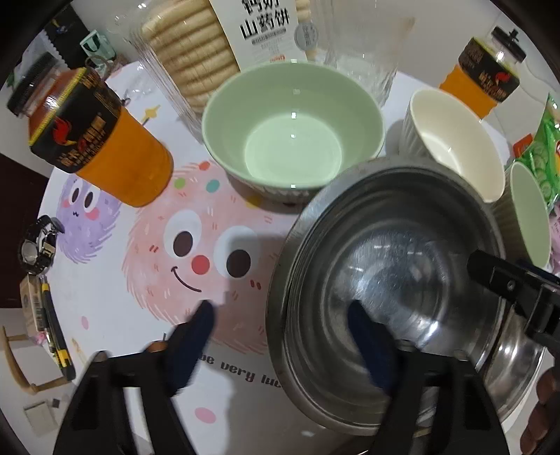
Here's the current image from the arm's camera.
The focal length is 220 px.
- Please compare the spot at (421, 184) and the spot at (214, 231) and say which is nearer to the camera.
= spot at (421, 184)
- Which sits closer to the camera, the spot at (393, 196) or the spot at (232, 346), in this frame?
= spot at (393, 196)
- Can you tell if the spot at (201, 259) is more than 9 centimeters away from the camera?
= Yes
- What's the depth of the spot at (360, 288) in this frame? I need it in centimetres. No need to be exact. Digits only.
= 14
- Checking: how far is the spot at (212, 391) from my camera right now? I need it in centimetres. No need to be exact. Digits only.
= 14
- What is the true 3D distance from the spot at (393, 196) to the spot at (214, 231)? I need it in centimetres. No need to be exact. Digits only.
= 13
